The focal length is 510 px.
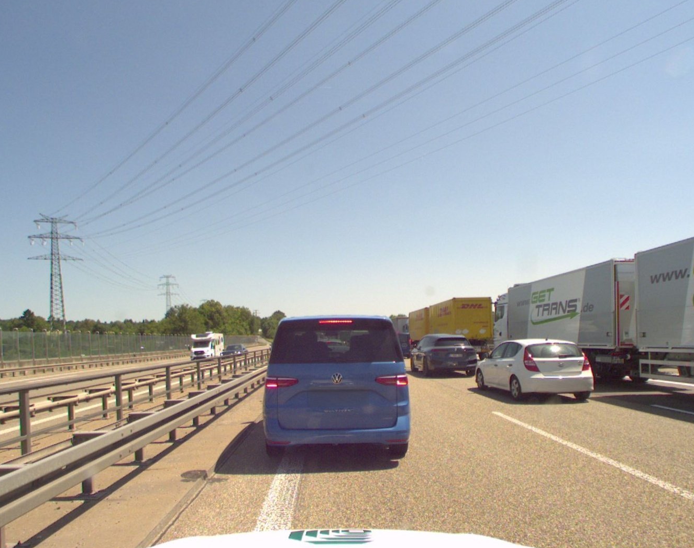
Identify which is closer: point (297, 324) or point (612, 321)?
point (297, 324)

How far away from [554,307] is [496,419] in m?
10.0

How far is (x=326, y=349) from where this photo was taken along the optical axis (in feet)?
20.6

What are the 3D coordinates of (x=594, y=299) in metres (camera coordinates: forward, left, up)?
(15.45, -7.28, -0.82)

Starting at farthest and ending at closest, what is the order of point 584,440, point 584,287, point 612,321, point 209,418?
1. point 584,287
2. point 612,321
3. point 209,418
4. point 584,440

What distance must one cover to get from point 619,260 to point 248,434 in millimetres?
11804

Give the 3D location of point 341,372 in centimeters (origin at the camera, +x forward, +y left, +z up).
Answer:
(607, 8, -120)

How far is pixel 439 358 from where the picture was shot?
19.5m

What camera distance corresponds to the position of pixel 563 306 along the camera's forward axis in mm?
17484

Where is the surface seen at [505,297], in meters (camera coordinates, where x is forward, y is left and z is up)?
(23.53, -7.14, -1.14)

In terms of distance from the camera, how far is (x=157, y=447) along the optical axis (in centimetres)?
662

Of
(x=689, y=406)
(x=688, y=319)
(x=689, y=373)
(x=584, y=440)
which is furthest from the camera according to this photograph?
(x=689, y=373)

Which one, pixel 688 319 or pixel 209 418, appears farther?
pixel 688 319

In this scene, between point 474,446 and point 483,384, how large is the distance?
314 inches

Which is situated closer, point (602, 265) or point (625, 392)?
point (625, 392)

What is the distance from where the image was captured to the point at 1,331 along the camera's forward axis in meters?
35.7

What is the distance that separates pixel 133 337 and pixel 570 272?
184 ft

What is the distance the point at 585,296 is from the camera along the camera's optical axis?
16.1 m

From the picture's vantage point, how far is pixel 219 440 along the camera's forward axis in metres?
7.21

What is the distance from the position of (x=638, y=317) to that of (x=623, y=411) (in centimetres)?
379

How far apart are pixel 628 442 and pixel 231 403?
7.78 metres

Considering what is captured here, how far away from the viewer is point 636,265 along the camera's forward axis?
43.5ft

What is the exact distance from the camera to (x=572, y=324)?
1688cm
